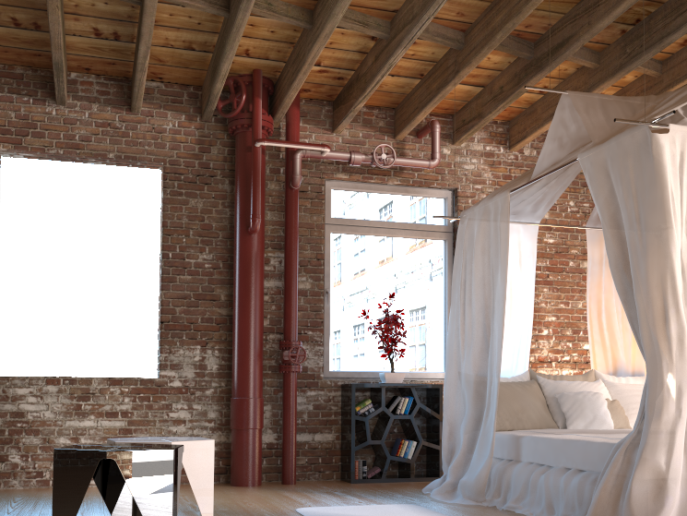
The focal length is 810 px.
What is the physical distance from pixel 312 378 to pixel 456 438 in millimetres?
1590

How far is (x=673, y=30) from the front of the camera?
5.84 metres

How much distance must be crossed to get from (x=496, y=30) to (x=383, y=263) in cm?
243

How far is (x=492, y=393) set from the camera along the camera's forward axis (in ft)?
17.8

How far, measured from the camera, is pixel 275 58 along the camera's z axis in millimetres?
6684

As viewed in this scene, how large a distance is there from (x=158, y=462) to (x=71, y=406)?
3217 mm

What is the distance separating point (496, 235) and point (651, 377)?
1.83 m

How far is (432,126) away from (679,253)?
3.56 metres

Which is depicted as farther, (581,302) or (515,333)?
(581,302)

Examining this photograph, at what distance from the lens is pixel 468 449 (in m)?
5.66

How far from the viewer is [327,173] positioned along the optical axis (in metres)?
7.39

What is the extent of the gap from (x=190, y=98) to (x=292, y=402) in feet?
8.96

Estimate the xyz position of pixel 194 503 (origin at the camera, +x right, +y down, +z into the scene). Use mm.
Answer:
(-1008, 1659, 5362)

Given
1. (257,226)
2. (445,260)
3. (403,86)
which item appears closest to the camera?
(257,226)

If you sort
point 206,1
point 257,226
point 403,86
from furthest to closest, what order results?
point 403,86
point 257,226
point 206,1

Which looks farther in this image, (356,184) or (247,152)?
(356,184)

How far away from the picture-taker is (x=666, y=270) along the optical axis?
4056 mm

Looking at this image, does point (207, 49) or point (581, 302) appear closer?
point (207, 49)

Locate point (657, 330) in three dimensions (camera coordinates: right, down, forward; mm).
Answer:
(1573, 361, 4066)

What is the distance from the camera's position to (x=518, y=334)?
6.27 m

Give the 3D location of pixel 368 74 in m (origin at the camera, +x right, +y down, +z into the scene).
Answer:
(0.19, -1.42, 6.57)

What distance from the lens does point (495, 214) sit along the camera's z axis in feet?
18.6

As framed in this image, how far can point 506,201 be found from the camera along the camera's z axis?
555 centimetres
